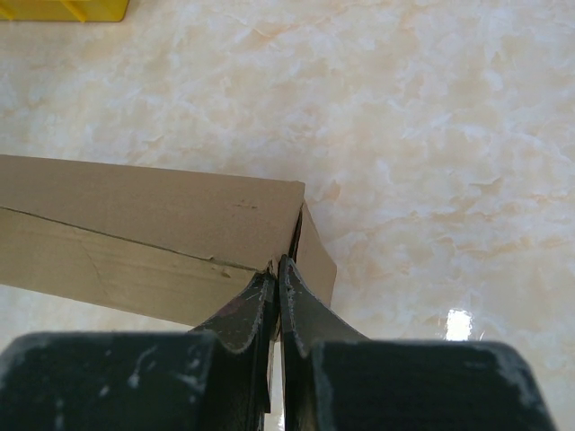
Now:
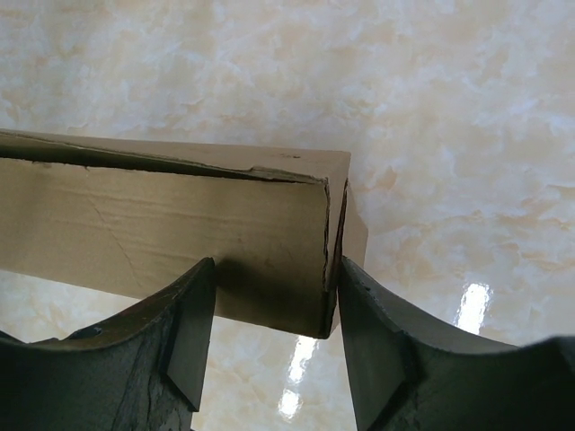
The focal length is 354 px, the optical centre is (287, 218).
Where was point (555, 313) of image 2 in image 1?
[492, 296]
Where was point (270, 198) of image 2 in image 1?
moved
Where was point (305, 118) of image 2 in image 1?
[256, 145]
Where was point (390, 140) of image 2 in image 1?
[332, 157]
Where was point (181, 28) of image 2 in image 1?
[140, 76]
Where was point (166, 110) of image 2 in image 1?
[129, 148]
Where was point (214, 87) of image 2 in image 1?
[172, 124]
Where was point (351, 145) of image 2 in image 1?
[298, 165]
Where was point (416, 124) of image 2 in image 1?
[353, 142]
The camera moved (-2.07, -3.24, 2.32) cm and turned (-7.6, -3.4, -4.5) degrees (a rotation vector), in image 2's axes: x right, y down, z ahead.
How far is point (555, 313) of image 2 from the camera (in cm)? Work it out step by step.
Match in image 1: (492, 296)
Lens distortion: small
Without the rotation = (492, 296) rotated by (7.6, 3.4, 4.5) degrees = (511, 267)
Shift in y = 267 - 313 = -46 px
Pixels from centre = 267 - 218 = 49 px
Depth = (focal length · move down - pixels from centre · move ahead) / shift = (354 · (-3.24) - 49 · 2.32) / (-46) = (-1146.96 - 113.68) / (-46) = -1260.64 / (-46) = 27.4 cm
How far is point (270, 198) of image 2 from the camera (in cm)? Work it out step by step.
Match in image 1: it moved, so can't triangulate
Depth ≈ 14.3 cm
